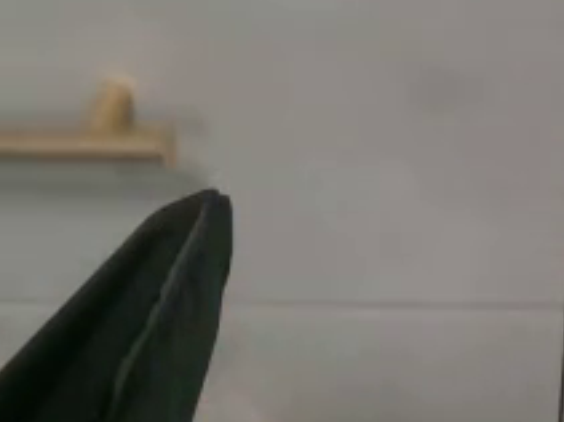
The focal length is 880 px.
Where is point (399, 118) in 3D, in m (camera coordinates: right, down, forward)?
(0.041, -0.033, 0.309)

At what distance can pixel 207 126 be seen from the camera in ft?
1.066

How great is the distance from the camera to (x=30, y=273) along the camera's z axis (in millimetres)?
408

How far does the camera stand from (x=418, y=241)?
1.177 ft

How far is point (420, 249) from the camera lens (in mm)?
361

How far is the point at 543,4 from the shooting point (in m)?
0.261

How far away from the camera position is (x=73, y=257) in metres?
0.396

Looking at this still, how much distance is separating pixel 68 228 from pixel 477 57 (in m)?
0.184

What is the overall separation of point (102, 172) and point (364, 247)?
0.103 m

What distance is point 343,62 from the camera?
11.54 inches

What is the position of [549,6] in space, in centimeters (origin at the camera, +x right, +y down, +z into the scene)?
(8.2, -6.4, 26.2)

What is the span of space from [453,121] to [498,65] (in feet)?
0.099

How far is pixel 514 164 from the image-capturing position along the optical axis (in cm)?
31.8

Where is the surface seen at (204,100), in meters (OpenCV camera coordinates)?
(-0.024, -0.038, 0.316)

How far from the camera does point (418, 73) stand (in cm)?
29.1
